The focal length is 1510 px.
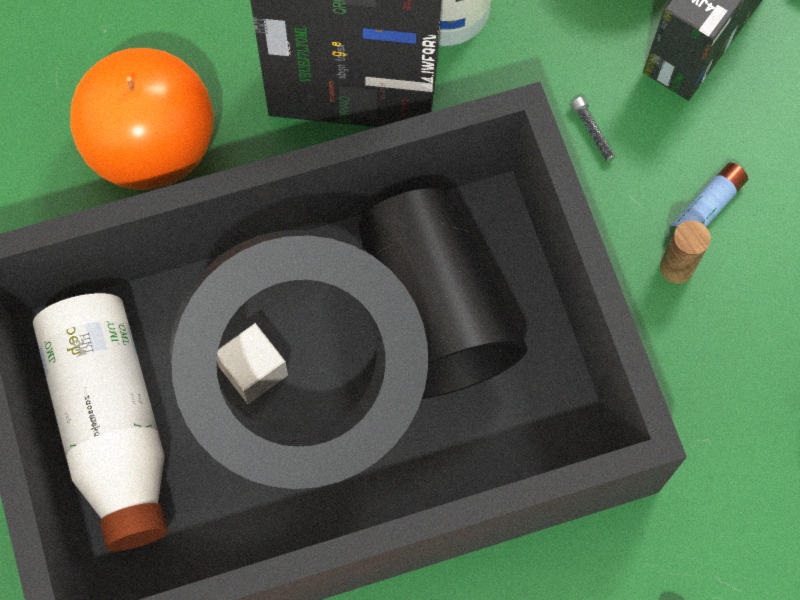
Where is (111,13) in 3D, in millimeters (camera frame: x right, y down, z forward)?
(-161, -160, 845)

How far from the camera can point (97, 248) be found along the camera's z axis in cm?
73.7

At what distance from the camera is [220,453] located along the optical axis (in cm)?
67.4

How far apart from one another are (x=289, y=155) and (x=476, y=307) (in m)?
0.12

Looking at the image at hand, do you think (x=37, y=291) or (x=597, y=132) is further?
(x=597, y=132)

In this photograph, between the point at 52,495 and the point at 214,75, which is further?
the point at 214,75

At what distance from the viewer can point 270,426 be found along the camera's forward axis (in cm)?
76.2

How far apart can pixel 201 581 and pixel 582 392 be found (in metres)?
0.22

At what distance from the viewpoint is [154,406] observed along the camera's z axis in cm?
76.5

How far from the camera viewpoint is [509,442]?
29.94 inches

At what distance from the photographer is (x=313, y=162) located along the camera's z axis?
733 millimetres

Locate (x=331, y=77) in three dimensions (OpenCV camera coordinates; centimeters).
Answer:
(-3.5, -11.4, 77.3)

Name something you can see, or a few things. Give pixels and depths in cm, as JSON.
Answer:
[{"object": "bottle", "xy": [104, 415], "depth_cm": 71.6}, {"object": "cup", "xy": [444, 288], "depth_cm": 71.8}]

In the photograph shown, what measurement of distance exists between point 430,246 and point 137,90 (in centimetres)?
16.7

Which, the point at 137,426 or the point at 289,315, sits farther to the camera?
the point at 289,315

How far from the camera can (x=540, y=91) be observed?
29.41 inches

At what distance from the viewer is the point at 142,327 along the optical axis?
30.68 inches

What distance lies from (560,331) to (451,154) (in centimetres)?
10.8
